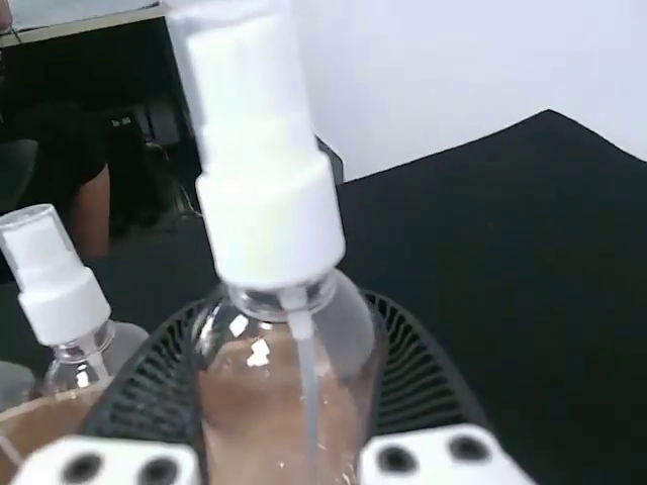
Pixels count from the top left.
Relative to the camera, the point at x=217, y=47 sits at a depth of 75 mm.
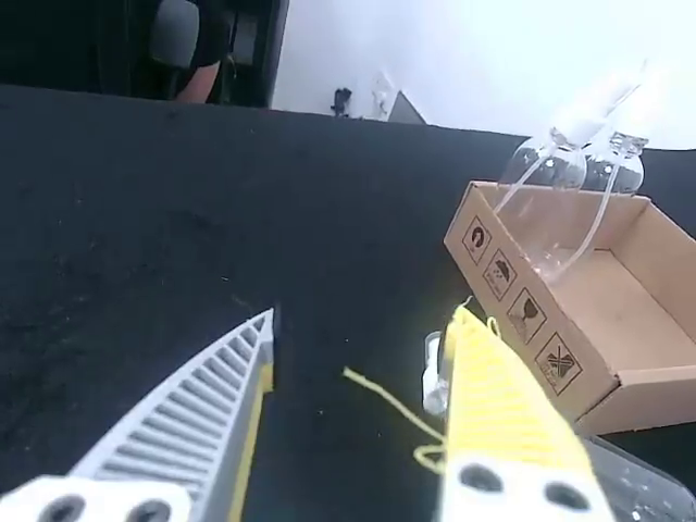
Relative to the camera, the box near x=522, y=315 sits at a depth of 275 mm.
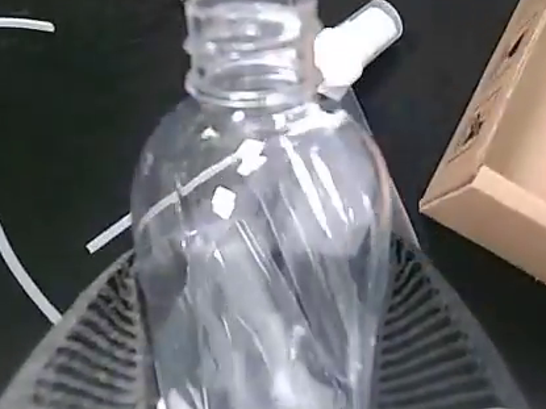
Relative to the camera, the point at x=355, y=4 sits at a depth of 222 mm.
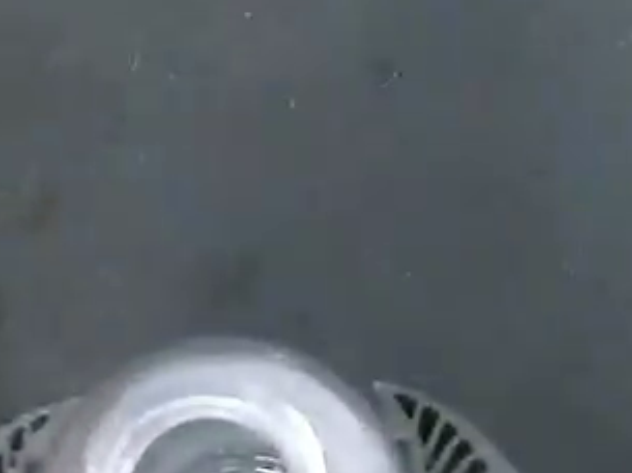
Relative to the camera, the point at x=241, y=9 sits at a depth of 217 mm.
